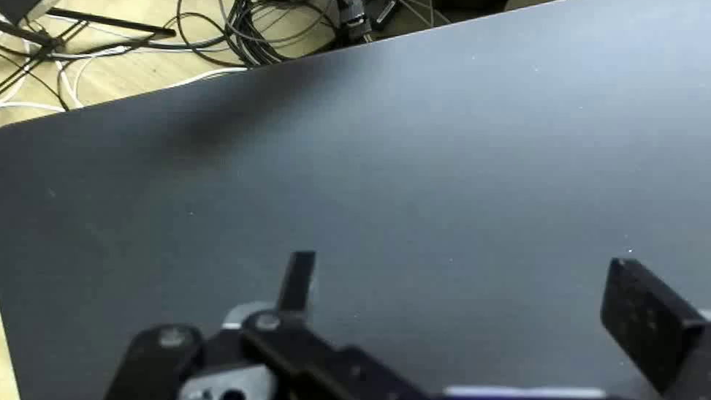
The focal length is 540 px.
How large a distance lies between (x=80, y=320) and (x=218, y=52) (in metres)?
1.08

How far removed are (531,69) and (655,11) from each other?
0.10 meters

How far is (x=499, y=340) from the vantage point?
463 mm

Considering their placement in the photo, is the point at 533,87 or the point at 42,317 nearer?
the point at 533,87

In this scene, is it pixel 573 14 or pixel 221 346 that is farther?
pixel 573 14

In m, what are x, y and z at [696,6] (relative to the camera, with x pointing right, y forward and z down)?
(0.271, 0.427, -0.154)

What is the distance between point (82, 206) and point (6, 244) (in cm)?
8.8

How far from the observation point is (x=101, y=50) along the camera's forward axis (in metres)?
1.49

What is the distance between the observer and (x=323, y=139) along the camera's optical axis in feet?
1.56

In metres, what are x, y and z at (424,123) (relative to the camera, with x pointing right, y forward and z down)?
(0.060, 0.461, -0.065)

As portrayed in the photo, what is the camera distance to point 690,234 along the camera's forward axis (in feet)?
1.44

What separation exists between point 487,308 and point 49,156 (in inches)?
17.05

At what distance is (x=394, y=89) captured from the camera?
46.4 centimetres

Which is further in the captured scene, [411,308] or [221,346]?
[411,308]

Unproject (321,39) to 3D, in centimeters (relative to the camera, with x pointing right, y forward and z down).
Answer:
(-8.8, 142.2, -42.2)

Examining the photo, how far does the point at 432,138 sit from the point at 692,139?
209 mm

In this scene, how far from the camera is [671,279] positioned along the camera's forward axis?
441 millimetres

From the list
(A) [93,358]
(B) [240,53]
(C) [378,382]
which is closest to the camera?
(C) [378,382]

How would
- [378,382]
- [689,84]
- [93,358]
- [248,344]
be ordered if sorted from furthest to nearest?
[93,358], [689,84], [248,344], [378,382]

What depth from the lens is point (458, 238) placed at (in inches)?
18.18

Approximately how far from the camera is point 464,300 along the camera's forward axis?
46.4cm

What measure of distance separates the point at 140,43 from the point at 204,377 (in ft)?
5.05

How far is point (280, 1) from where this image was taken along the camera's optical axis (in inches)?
56.21
